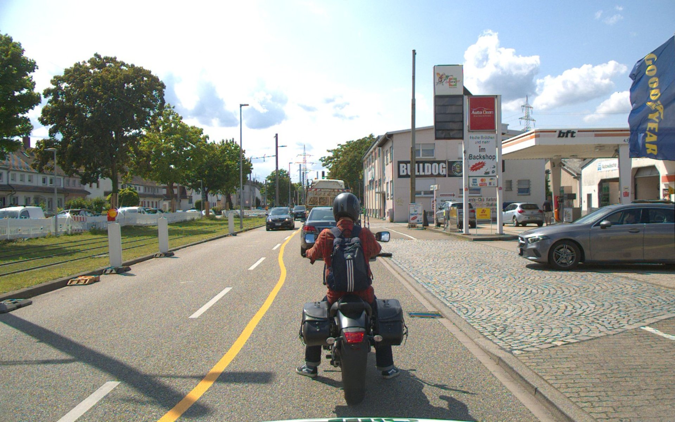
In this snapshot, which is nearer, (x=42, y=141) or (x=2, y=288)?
(x=2, y=288)

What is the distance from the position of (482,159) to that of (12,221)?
2212cm

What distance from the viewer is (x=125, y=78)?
38.8 meters

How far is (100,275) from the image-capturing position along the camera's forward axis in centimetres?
1380

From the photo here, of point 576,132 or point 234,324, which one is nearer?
point 234,324

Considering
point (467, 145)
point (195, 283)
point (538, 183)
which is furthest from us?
point (538, 183)

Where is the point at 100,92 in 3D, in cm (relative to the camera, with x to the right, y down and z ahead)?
(-1636, -737, 3823)

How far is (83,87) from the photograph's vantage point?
39063 mm

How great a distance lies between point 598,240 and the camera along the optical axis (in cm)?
1244

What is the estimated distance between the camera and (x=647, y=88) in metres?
16.9

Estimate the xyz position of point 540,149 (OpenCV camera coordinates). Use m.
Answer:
(11.13, -3.10, 32.00)

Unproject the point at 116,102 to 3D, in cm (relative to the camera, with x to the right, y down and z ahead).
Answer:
(-1651, -734, 4142)

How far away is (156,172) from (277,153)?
19160 mm

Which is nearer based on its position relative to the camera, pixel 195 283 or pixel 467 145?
pixel 195 283

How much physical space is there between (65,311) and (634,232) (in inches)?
444

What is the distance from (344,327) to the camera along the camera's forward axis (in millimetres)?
4610

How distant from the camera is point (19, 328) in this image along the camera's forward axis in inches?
297

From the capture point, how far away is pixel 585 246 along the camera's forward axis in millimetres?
12595

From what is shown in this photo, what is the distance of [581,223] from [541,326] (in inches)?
239

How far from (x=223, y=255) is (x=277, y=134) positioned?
52702 millimetres

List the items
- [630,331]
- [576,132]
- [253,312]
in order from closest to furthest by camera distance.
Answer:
1. [630,331]
2. [253,312]
3. [576,132]

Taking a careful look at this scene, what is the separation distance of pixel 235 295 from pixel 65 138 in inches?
1476

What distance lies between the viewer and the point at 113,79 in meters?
39.6
